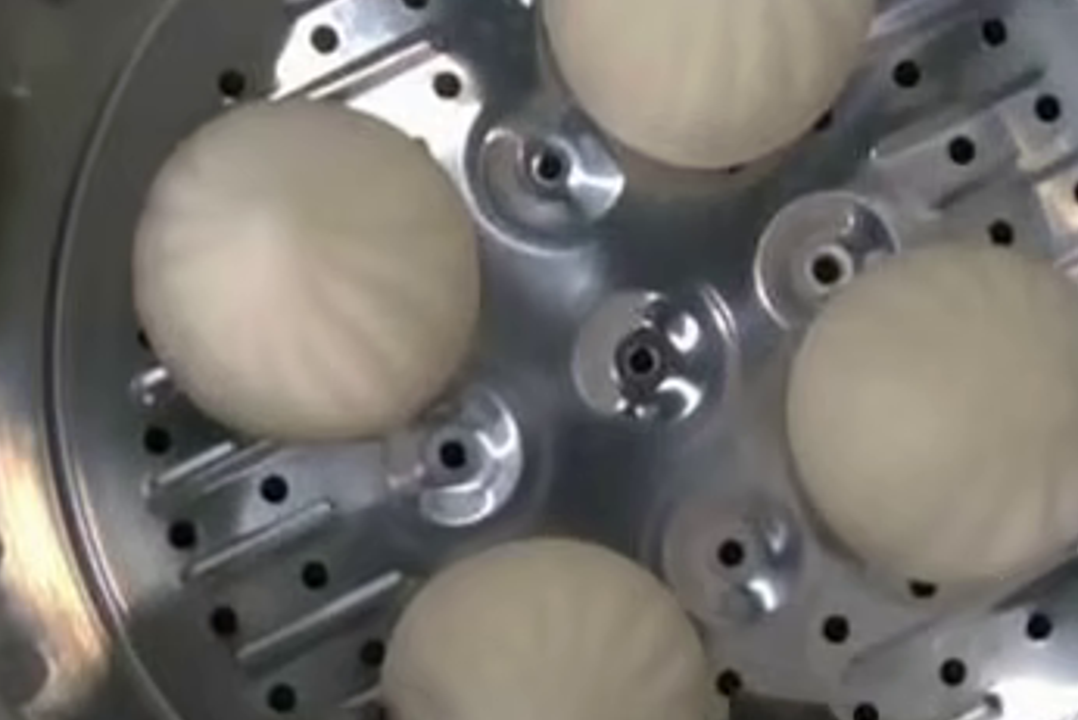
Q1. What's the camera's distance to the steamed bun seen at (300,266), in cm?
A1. 20.8 centimeters.

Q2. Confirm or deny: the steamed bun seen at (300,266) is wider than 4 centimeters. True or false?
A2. True.

